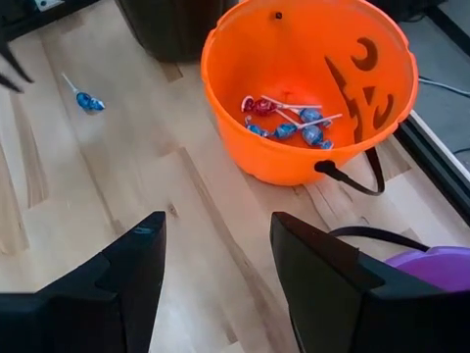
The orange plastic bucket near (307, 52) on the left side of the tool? No.
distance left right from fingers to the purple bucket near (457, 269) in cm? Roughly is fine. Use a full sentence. To be in line with the purple bucket near (457, 269), the fingertips should slide 17 cm to the right.
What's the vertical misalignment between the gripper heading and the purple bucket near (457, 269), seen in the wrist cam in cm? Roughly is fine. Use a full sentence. The end-effector-frame vertical offset from the gripper line to the purple bucket near (457, 269) comes out to 8 cm down.
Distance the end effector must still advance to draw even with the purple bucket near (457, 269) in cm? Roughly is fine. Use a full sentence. Along where the gripper points, the separation between its tips and the purple bucket near (457, 269) is 9 cm.
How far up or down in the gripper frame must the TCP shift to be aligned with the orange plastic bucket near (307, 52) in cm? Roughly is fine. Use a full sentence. The up/down move of the end effector in its own frame that lines it up with the orange plastic bucket near (307, 52) is 6 cm up.
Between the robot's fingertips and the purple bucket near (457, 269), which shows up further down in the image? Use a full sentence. The purple bucket near (457, 269) is further down in the image.
